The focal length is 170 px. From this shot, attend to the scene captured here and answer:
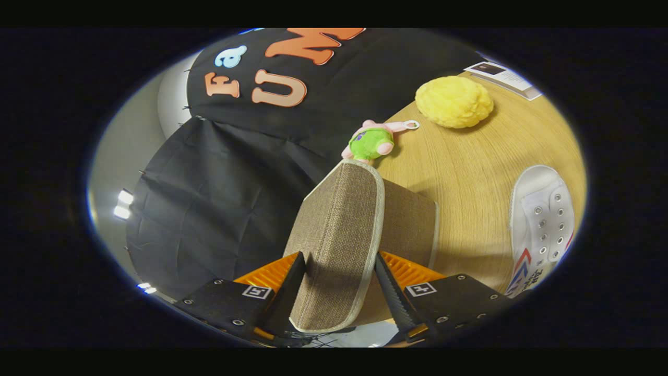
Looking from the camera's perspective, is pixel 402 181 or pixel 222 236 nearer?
pixel 402 181

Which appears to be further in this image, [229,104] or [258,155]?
[258,155]

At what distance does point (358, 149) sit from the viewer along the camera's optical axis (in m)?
0.42

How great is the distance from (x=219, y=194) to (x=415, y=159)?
0.87m

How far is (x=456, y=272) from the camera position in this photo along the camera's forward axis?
0.495 ft

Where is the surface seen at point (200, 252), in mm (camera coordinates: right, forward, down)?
(-696, 603, 333)

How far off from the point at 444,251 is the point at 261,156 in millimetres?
976

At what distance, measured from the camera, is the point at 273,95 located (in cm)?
62.1

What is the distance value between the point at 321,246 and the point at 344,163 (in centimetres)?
8.8

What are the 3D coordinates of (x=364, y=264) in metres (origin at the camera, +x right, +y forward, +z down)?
(0.021, 0.129, 0.065)

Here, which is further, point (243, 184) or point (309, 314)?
point (243, 184)

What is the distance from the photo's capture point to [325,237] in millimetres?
130

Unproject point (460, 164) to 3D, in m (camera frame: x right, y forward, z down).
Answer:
(0.191, 0.217, -0.055)

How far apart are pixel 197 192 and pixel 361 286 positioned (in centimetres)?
92.6

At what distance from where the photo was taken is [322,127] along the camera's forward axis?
2.703 ft

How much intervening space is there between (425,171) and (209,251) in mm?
957

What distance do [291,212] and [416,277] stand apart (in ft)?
2.88

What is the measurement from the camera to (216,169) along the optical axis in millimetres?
726

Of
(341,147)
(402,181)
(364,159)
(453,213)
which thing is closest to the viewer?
(453,213)

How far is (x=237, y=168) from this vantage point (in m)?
0.78

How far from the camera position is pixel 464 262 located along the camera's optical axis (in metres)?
0.15

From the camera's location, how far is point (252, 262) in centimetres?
73.5

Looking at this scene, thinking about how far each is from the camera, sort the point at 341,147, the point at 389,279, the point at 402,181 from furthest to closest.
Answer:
the point at 341,147
the point at 402,181
the point at 389,279
